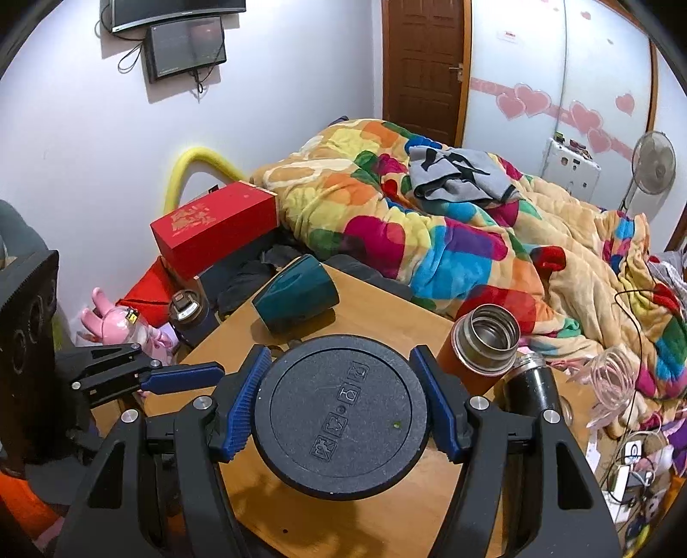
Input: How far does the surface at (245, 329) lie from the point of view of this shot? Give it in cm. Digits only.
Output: 32.9
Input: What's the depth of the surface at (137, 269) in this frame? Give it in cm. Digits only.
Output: 104.0
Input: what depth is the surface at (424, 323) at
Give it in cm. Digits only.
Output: 33.0
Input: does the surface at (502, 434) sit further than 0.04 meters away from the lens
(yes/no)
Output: yes
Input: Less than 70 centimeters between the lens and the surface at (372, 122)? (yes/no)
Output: no
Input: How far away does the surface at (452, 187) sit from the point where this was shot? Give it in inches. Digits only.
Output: 24.7
